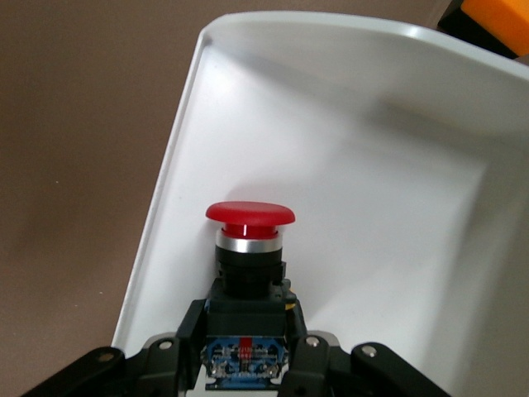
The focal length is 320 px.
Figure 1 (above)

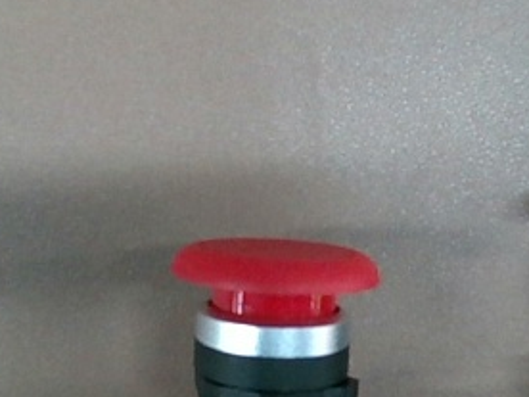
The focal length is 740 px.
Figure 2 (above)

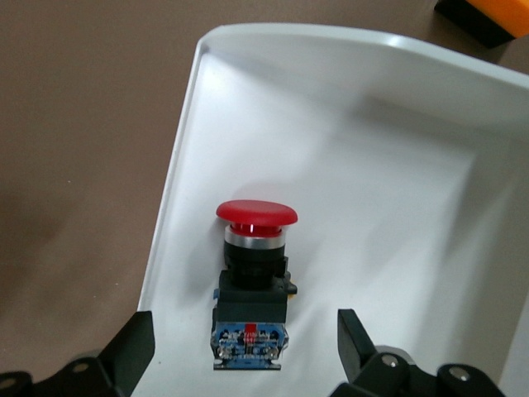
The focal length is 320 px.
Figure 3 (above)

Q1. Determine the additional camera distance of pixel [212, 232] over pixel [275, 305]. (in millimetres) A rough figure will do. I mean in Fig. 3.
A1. 26 mm

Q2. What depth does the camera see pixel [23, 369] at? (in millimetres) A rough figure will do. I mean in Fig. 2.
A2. 172 mm

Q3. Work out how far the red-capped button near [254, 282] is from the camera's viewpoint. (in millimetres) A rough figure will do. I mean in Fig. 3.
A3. 148 mm

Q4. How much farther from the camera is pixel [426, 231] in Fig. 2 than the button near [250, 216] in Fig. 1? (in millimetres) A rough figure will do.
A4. 36 mm

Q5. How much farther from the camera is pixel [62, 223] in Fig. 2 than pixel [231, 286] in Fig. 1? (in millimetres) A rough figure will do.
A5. 35 mm

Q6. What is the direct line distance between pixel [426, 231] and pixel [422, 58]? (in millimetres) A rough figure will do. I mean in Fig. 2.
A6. 38 mm

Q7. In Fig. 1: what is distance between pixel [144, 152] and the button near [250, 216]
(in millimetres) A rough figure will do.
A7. 197 mm

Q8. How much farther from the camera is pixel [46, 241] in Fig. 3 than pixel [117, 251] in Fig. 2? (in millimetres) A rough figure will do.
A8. 130 mm

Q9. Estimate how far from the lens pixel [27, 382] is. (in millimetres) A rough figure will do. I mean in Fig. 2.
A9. 172 mm

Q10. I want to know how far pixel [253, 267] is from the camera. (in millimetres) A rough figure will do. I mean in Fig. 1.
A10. 131 mm

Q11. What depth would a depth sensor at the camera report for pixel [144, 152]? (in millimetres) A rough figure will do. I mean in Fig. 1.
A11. 289 mm

